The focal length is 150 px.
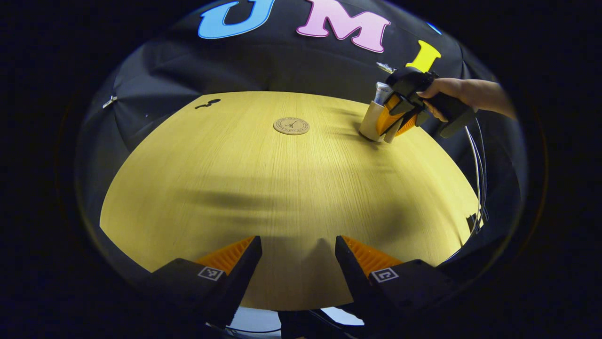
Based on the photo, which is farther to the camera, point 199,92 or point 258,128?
point 199,92

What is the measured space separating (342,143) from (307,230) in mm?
243

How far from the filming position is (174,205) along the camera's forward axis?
0.167 metres

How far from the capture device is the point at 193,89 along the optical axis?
0.457 meters

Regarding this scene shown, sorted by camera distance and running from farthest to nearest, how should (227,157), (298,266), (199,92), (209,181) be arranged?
(199,92), (227,157), (209,181), (298,266)

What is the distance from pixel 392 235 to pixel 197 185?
31.7 cm

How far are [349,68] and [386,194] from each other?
55.6cm

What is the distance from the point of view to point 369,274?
6.8 cm

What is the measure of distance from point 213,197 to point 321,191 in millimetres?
165

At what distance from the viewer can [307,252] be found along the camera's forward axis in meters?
0.157

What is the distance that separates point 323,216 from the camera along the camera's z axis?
198mm

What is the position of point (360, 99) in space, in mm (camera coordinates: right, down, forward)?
(275, -382, 572)

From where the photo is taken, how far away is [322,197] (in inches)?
8.69

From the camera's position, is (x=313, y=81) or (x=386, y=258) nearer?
(x=386, y=258)

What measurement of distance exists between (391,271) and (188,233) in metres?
0.225

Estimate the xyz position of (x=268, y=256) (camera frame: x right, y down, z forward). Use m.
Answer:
(-0.037, 0.109, 0.148)

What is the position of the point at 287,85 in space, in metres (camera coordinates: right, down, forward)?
(-0.053, -0.423, 0.537)

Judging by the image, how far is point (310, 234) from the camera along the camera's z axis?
17.6 cm

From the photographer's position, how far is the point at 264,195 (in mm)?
211

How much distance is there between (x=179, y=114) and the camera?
36.8cm

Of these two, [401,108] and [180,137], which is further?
[180,137]

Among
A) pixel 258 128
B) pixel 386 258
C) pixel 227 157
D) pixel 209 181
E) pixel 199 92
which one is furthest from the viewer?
pixel 199 92

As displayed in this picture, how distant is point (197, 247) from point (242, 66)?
0.673 metres
